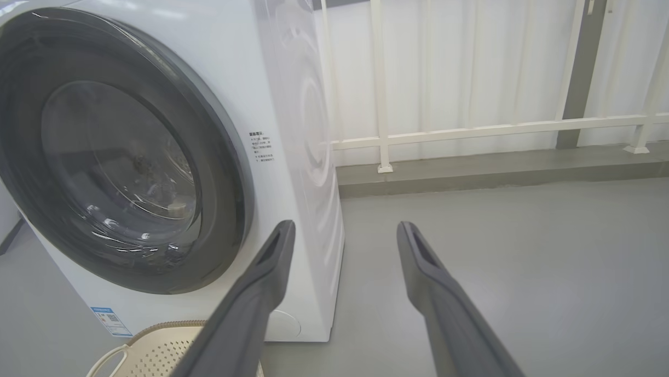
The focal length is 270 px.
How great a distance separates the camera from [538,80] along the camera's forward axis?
118.3cm

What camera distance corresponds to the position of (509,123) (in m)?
1.28

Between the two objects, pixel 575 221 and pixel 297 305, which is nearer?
pixel 297 305

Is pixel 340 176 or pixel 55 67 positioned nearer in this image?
pixel 55 67

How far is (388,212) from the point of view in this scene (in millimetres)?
1141

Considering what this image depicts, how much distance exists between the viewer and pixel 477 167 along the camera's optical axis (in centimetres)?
126.2

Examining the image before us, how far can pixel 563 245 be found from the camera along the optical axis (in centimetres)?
80.1

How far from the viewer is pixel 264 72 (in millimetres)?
366

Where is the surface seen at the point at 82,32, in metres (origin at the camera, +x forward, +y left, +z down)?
(0.332, 0.315, -0.195)

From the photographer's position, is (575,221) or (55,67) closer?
(55,67)

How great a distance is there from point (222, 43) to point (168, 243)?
362mm

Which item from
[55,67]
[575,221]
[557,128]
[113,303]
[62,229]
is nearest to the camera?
[55,67]

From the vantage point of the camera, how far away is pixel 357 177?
1.34 m

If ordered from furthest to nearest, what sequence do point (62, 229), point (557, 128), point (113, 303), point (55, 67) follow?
point (557, 128)
point (113, 303)
point (62, 229)
point (55, 67)

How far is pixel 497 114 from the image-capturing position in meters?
1.27

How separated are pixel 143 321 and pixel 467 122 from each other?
1449 millimetres

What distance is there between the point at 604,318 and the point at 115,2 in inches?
41.96

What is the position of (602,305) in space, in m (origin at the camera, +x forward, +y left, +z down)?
(0.591, -0.641, 0.278)

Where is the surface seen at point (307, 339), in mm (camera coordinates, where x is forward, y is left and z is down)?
(590, 63, 345)

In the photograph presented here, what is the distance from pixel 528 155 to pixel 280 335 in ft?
4.59

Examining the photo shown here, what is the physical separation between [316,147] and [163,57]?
1.054 feet

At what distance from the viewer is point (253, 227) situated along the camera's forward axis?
1.543 ft

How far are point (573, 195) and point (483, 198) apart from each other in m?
0.34
